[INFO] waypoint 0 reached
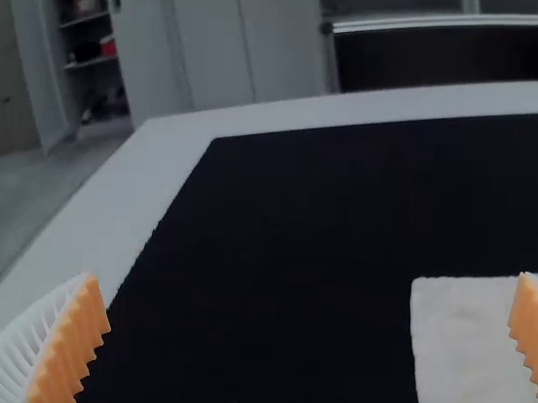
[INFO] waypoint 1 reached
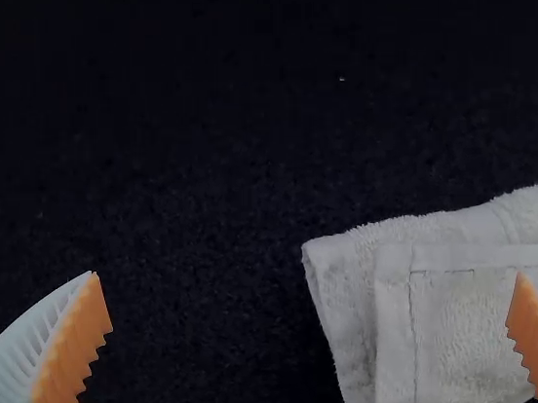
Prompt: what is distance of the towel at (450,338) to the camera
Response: Looks like 0.18 meters.

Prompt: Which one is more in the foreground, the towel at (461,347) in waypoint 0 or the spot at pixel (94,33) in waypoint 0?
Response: The towel at (461,347) in waypoint 0 is in front.

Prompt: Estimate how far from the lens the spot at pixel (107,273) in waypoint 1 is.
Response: The spot at pixel (107,273) in waypoint 1 sits about 0.24 meters away.

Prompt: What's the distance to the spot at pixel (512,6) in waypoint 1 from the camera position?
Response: Maybe 0.30 meters.

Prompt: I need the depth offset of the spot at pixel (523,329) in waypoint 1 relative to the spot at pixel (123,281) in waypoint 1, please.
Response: My estimate is -0.12 meters.

